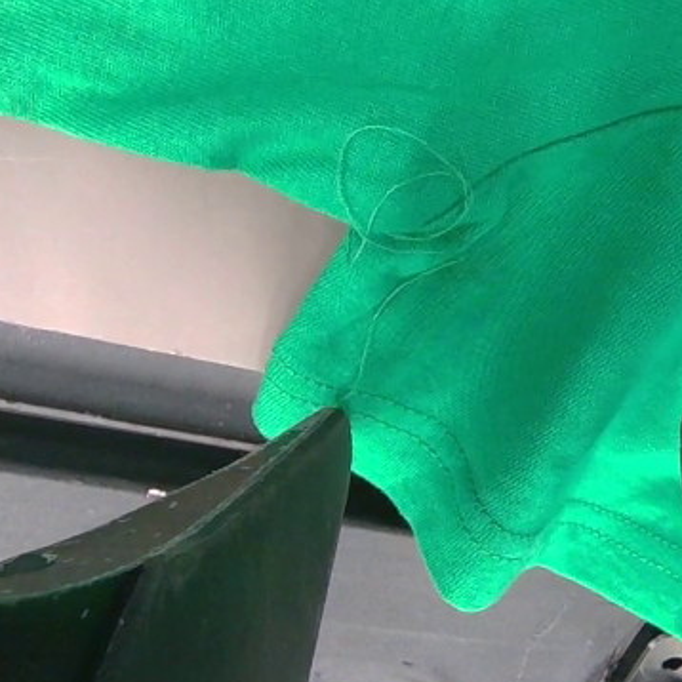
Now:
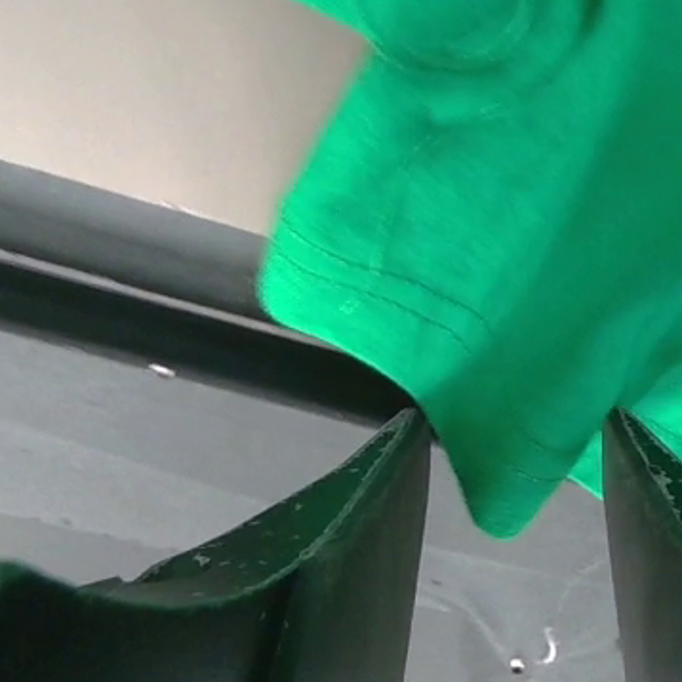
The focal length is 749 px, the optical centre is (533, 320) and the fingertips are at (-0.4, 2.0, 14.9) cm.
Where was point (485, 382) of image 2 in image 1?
[449, 475]
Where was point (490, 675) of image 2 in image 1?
out of view
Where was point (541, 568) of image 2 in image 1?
[502, 638]
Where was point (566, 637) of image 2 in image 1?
out of view
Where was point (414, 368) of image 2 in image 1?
[386, 469]
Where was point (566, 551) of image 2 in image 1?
[523, 620]
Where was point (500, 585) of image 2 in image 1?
[465, 659]
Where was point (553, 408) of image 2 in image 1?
[511, 495]
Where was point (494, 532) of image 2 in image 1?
[460, 605]
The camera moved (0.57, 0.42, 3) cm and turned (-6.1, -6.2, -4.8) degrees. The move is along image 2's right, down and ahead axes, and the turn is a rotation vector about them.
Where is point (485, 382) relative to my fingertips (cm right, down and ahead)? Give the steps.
In image 1: (449, 475)
Lens distortion: small
With the camera's turn undone = (449, 475) rotated by (6.1, 6.2, 4.8) degrees = (522, 389)
Disparity in x = 522 - 485 = 37 px
Pixels from centre = 522 - 533 = -11 px
Depth = (focal length * move right - pixels from centre * move ahead) / disparity = (749 * 0.57 - (-11) * 3) / 37 = (426.93 - (-33)) / 37 = 459.93 / 37 = 12.4 cm
Right of the camera = (x - centre x) * depth / focal length = (485 - 533) * 12.4 / 749 = -0.8 cm
Down from the camera = (y - centre y) * depth / focal length = (382 - 320) * 12.4 / 749 = 1.0 cm
From the fingertips = (right, down, depth) - fingertips = (-0.8, 1.0, 12.4) - (-0.4, 2.0, 14.9) = (-0.4, -1.0, -2.5) cm
Would the fingertips close on that exact spot? no
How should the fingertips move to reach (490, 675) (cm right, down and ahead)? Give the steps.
In image 1: out of view, so can't triangulate
Estimated depth ≈ 21.5 cm
Right of the camera = (x - centre x) * depth / focal length = (490 - 533) * 21.5 / 749 = -1.2 cm
Down from the camera = (y - centre y) * depth / focal length = (675 - 320) * 21.5 / 749 = 10.2 cm
From the fingertips = (right, down, depth) - fingertips = (-1.2, 10.2, 21.5) - (-0.4, 2.0, 14.9) = (-0.8, 8.2, 6.6) cm
Would the fingertips close on that exact spot? no
